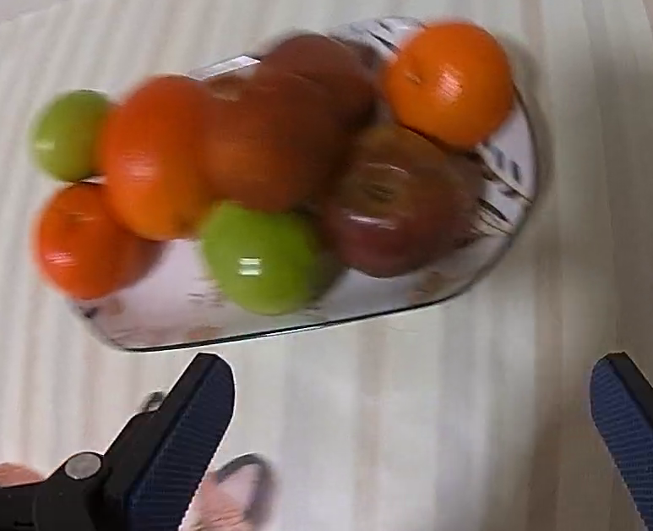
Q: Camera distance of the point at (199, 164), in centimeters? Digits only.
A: 23.4
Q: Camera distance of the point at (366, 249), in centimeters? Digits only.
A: 21.3
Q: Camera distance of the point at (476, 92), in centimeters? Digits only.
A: 21.2
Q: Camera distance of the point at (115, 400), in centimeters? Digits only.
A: 29.2
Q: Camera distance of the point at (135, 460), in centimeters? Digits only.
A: 8.1
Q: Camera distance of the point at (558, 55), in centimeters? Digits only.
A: 26.0
